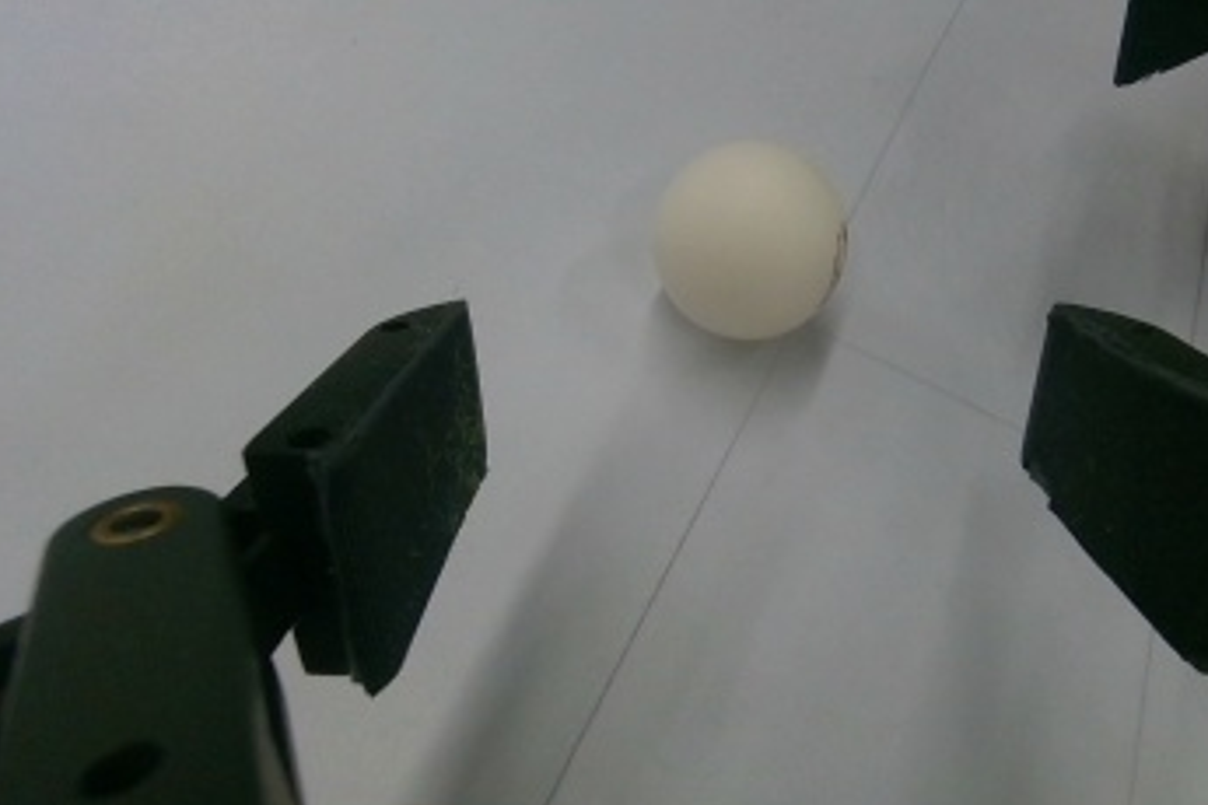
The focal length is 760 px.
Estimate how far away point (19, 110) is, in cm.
17.2
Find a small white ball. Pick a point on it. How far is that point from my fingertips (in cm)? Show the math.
Where the fingertips would meet: pixel (740, 383), depth ≈ 10.8 cm
Small white ball: pixel (747, 239), depth ≈ 14.2 cm
Ahead = object depth - fingertip depth = 14.2 - 10.8 = 3.4 cm
Right of the fingertips ≈ 0.3 cm
Down from the fingertips ≈ -2.8 cm
Straight-line distance = sqrt(ahead^2 + right^2 + down^2) = sqrt(3.4^2 + 0.3^2 + (-2.8)^2) = 4.4 cm
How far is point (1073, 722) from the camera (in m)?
0.140
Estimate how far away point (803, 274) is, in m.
0.147
